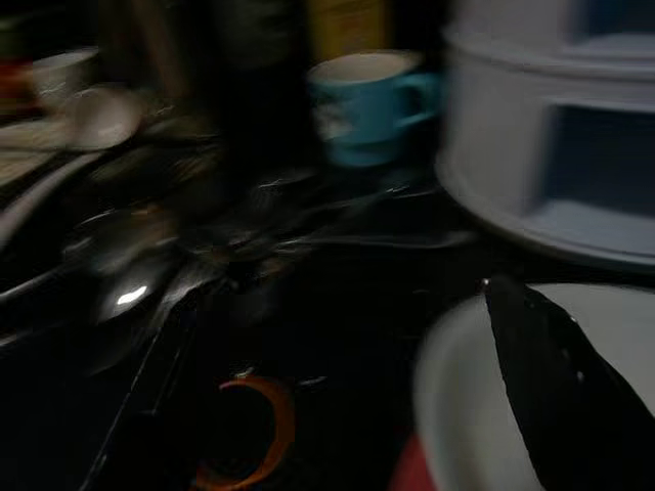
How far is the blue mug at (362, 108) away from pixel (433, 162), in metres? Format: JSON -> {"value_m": 0.077}
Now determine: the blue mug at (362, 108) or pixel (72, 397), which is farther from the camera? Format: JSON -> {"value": "blue mug at (362, 108)"}
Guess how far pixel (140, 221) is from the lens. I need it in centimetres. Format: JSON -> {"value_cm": 29.6}
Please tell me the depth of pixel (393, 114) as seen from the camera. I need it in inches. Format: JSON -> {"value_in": 13.8}
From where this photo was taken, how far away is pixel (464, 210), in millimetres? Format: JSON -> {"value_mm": 302}
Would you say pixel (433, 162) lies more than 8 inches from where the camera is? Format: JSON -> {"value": true}
